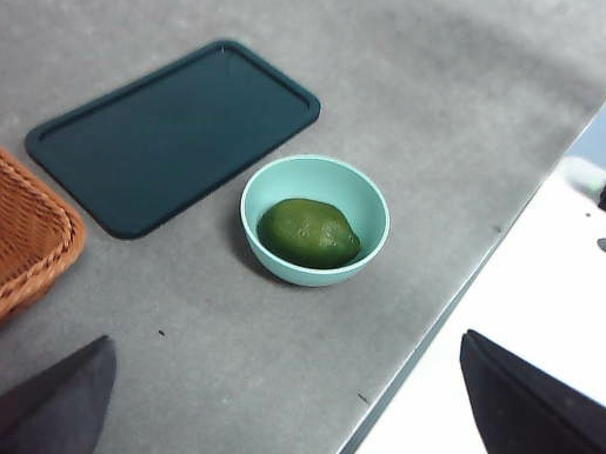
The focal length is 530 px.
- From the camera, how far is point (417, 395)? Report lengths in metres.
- 0.41 metres
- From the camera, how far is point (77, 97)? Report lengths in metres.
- 0.55 metres
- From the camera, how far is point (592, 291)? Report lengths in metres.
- 0.48 metres
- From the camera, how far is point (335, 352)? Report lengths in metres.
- 0.42 metres
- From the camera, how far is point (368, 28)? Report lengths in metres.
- 0.69 metres
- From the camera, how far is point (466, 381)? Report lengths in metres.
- 0.12 metres
